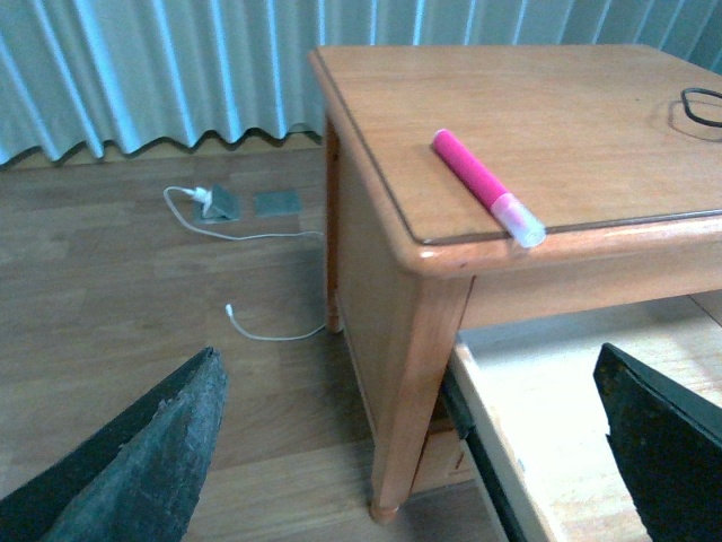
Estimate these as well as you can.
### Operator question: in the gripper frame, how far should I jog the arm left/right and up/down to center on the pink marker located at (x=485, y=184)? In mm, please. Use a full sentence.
In the end effector's frame, pointing the fingers straight at the pink marker located at (x=485, y=184) calls for a shift of 72 mm to the right and 28 mm down.

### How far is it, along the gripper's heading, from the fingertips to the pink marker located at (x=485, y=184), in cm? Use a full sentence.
The axial distance from the jaws to the pink marker located at (x=485, y=184) is 20.6 cm.

